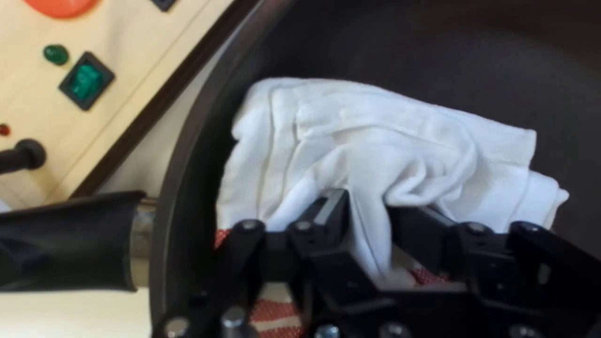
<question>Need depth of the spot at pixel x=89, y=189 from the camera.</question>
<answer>17.5 centimetres</answer>
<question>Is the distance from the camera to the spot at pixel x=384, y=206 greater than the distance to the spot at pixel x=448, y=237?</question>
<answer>yes</answer>
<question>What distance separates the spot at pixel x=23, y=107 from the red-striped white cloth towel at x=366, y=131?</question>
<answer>15.5 centimetres</answer>
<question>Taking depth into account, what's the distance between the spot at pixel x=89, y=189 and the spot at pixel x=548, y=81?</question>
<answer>23.0 centimetres</answer>
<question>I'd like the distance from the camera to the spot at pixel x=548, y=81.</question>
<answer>16.2 centimetres</answer>
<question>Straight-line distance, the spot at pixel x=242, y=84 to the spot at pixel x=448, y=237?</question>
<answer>9.7 centimetres</answer>
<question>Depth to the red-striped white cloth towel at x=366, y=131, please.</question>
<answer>15.0 centimetres</answer>
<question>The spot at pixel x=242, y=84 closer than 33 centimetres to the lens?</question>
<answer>yes</answer>
